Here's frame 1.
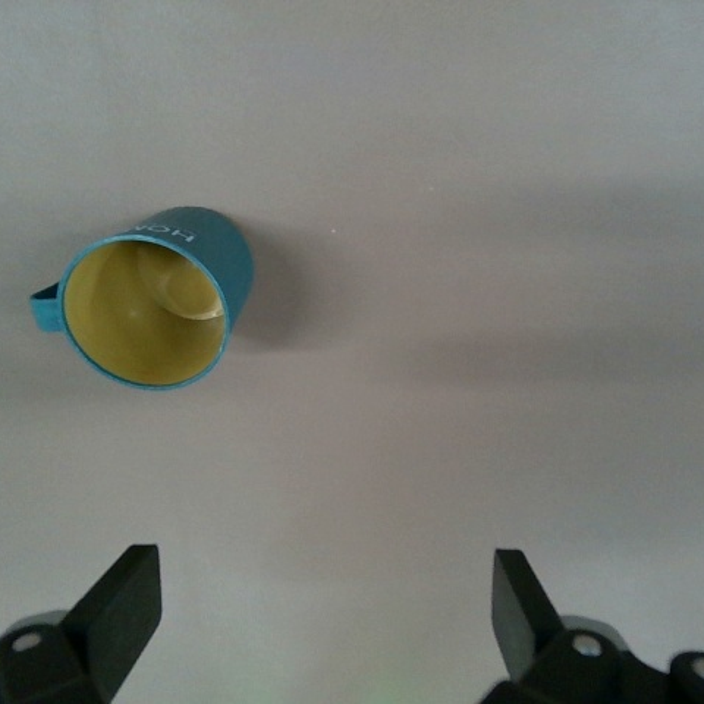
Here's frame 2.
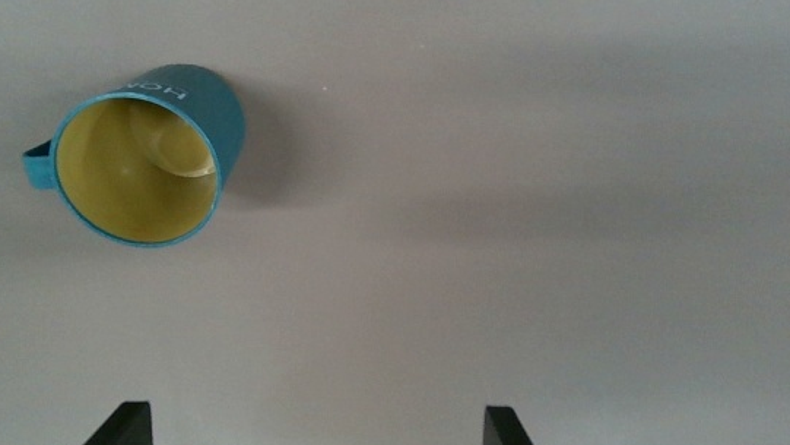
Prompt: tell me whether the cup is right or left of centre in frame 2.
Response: left

